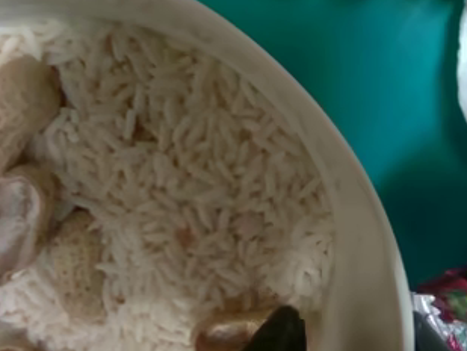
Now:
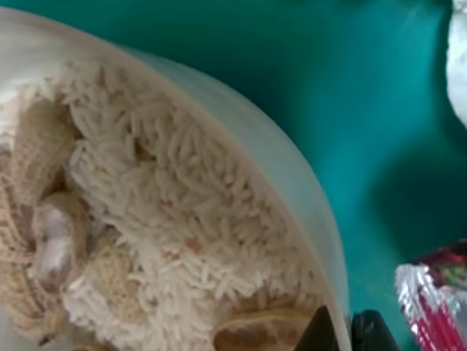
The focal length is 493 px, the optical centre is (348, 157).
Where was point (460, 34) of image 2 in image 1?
out of view
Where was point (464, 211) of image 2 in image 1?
out of view
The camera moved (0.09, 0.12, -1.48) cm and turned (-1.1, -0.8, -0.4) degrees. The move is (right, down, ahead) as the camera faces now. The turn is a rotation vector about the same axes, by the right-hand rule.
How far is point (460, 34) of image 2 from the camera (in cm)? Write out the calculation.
Match in image 1: out of view, so can't triangulate
Estimated depth ≈ 11.4 cm
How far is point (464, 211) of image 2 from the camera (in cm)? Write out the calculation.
Match in image 1: out of view, so can't triangulate
Estimated depth ≈ 13.5 cm
